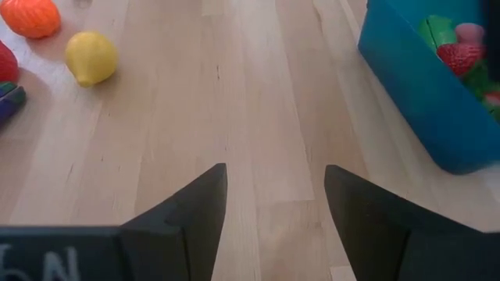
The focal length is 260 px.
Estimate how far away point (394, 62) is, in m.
0.23
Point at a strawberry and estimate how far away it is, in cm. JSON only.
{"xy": [458, 55], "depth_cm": 21.7}
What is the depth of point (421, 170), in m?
0.21
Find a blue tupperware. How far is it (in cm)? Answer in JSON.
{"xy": [455, 128], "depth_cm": 19.4}
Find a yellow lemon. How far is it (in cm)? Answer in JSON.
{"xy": [91, 50], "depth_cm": 23.2}
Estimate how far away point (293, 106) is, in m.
0.25
